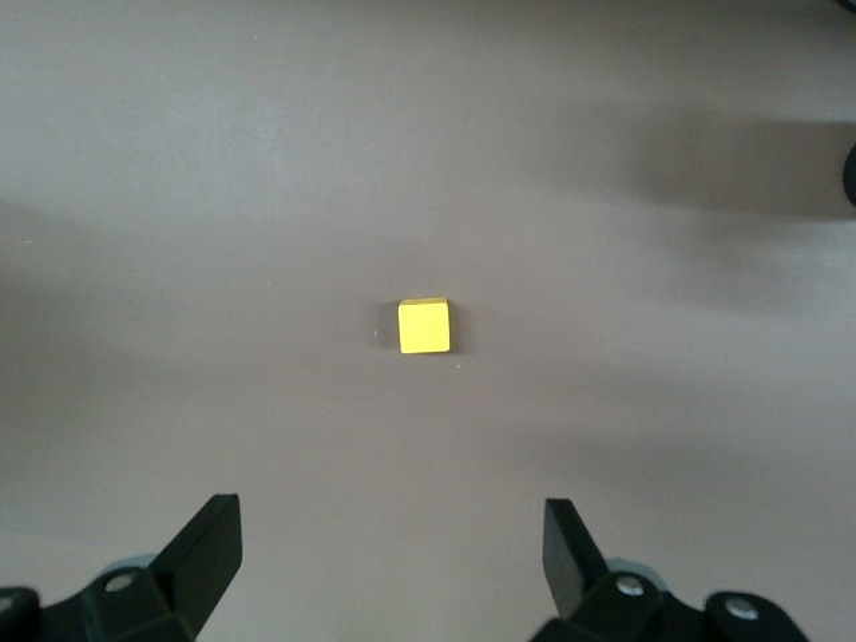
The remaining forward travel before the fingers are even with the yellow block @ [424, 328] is 14.0 in.
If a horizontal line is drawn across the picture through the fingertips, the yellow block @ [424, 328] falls above it.
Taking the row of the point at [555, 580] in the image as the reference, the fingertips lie above it.
